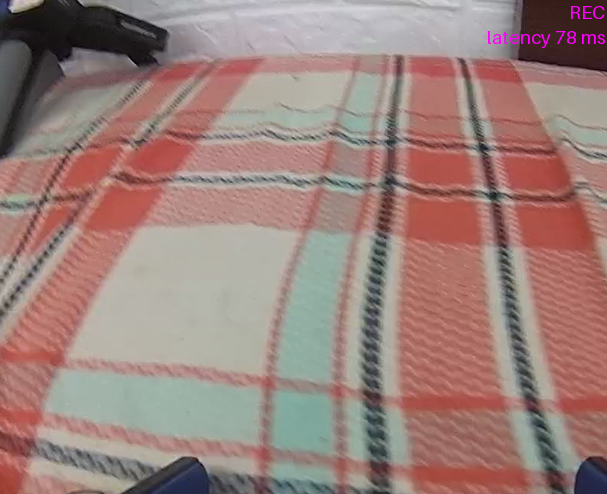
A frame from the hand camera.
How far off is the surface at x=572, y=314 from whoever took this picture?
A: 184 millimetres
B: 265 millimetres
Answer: A: 184 millimetres
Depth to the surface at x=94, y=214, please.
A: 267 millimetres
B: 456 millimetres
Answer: A: 267 millimetres
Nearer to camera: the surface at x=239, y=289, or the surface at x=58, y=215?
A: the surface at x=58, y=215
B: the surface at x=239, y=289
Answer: B: the surface at x=239, y=289
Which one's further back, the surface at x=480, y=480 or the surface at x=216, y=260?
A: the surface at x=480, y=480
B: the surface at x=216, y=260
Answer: B: the surface at x=216, y=260
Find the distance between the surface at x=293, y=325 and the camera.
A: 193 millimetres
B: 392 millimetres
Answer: A: 193 millimetres
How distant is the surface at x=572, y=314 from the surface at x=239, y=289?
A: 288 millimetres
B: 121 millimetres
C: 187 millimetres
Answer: B: 121 millimetres
